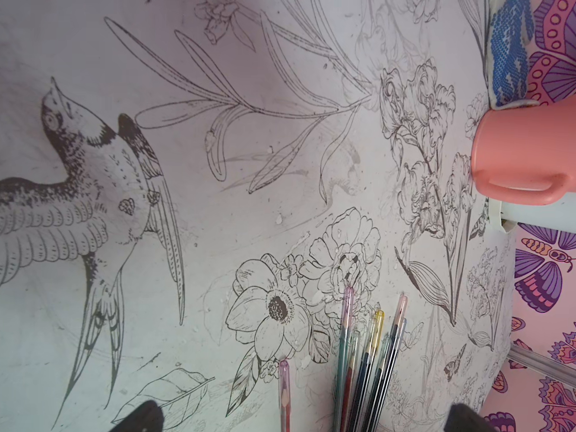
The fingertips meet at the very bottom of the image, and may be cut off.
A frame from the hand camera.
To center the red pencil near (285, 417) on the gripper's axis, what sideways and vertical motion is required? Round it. 2 cm left, 15 cm down.
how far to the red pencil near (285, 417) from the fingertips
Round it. 19 cm.
